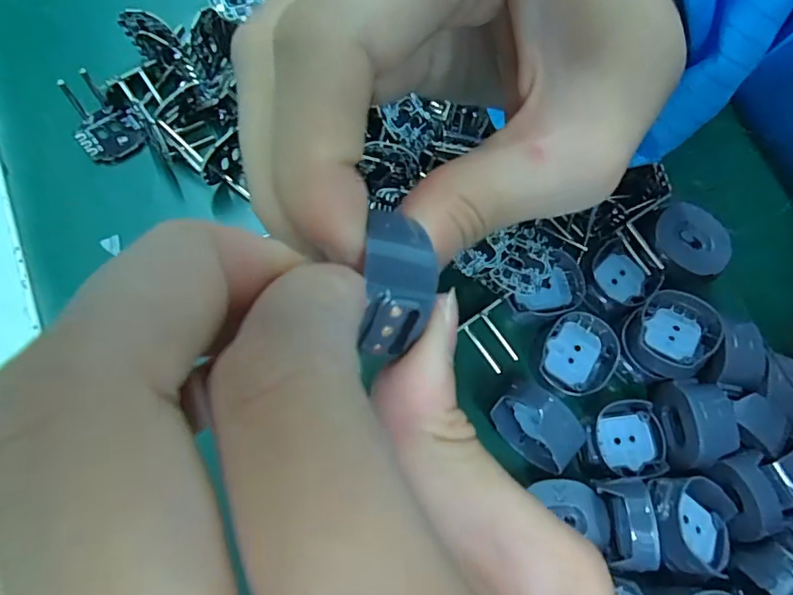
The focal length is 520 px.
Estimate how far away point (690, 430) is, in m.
0.161
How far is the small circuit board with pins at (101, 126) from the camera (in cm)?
19.2
